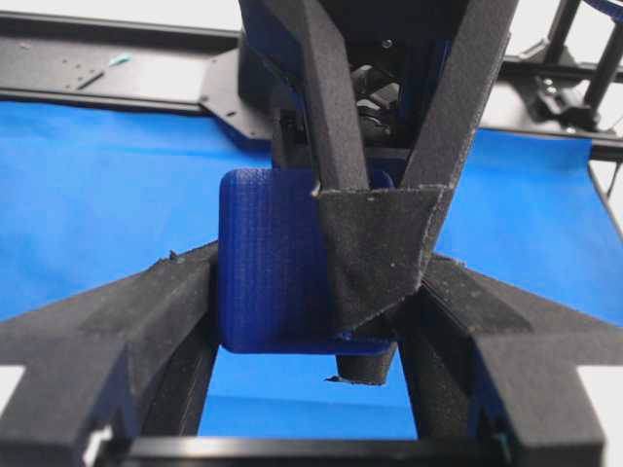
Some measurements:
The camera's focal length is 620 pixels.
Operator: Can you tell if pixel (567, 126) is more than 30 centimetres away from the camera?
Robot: Yes.
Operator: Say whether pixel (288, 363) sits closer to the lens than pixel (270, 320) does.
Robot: No.
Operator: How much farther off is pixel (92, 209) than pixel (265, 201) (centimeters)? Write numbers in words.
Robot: Forty-one centimetres.
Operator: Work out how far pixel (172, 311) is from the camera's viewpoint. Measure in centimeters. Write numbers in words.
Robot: Eleven centimetres.
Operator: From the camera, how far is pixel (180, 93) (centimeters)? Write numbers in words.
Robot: Seventy centimetres.
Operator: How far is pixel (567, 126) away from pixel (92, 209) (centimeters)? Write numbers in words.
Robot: Fifty-three centimetres.
